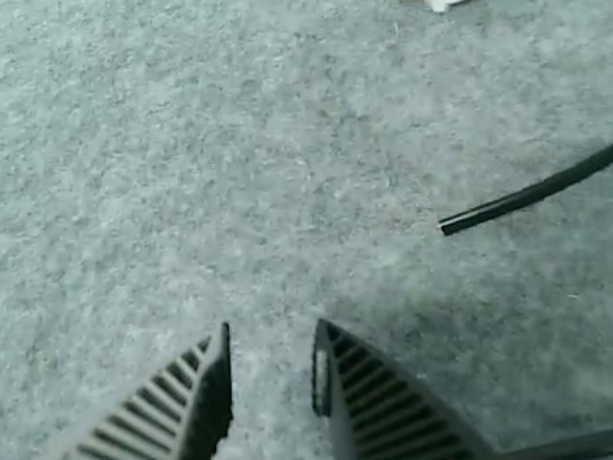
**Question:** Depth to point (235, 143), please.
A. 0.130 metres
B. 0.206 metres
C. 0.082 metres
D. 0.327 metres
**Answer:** B

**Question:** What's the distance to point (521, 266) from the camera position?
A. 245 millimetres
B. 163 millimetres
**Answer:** B

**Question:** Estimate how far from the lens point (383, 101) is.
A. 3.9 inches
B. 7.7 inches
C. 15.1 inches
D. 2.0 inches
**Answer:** B

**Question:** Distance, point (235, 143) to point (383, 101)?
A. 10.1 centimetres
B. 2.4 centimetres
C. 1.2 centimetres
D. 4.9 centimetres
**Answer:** D

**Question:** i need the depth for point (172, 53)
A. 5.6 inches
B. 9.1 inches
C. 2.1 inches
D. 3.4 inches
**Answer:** B

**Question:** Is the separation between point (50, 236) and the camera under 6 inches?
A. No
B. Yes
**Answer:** A

